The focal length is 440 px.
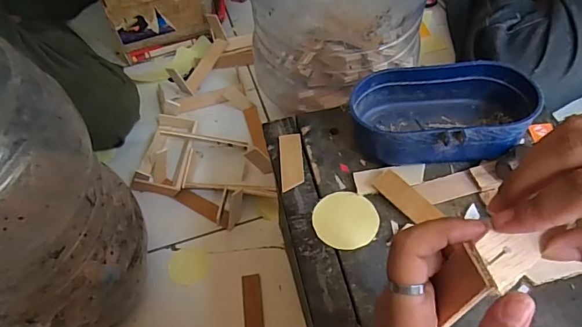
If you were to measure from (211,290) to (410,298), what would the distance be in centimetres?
38.9

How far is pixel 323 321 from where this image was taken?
0.318 meters

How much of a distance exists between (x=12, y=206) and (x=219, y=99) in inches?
17.71

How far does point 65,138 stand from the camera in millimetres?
364

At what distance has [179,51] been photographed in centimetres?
82.0

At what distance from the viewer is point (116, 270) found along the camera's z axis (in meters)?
0.457

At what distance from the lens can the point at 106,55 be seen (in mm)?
869

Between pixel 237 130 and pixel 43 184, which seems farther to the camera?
pixel 237 130

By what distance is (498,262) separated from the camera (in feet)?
0.634

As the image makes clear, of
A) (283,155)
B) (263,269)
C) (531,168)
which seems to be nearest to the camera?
(531,168)

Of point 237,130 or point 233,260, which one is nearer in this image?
point 233,260

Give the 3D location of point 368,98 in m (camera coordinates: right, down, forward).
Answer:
(0.075, -0.062, 0.419)

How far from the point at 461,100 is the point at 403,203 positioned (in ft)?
0.442

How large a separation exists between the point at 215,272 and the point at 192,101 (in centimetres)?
30.9

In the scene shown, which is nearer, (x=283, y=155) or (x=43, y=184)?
(x=43, y=184)

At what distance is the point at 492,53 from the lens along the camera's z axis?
1.902ft

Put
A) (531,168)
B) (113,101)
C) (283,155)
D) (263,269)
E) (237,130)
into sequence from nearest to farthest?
(531,168) → (283,155) → (263,269) → (113,101) → (237,130)

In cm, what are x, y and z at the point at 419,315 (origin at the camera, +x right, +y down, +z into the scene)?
(5.9, 7.0, 20.0)

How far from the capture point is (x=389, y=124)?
42.1cm

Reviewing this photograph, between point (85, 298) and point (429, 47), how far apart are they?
0.667m

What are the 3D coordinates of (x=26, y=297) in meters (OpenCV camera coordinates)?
(-0.229, 0.116, 0.377)

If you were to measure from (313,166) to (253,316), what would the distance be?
22.8 centimetres

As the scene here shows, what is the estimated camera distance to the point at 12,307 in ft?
1.223
